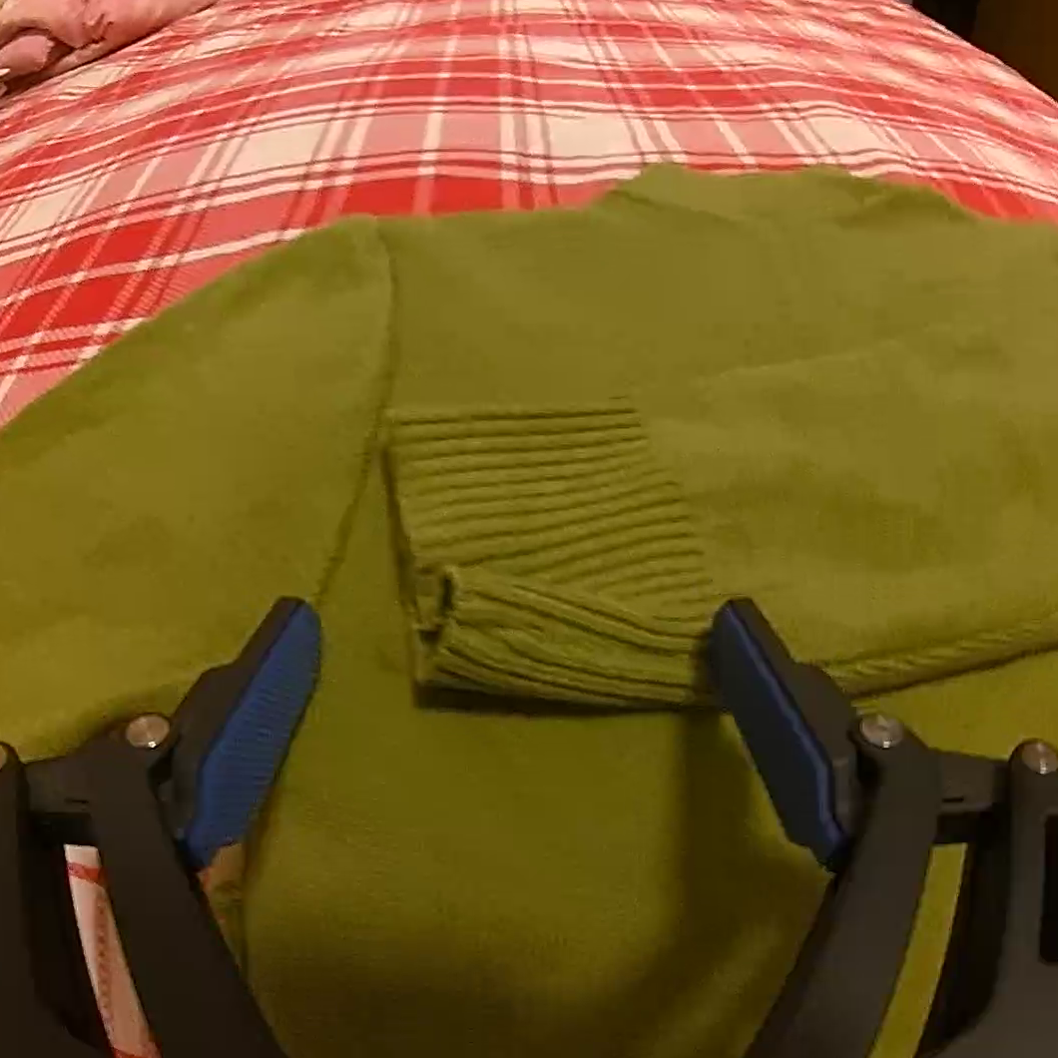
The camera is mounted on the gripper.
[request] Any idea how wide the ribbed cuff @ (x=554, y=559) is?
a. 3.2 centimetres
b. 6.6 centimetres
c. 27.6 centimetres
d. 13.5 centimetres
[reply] b
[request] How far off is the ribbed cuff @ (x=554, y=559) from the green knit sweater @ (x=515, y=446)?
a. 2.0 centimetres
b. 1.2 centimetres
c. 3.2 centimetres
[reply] c
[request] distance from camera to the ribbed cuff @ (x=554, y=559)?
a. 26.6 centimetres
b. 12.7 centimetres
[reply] b
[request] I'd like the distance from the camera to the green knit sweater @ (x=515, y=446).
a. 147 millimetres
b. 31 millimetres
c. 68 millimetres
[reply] a
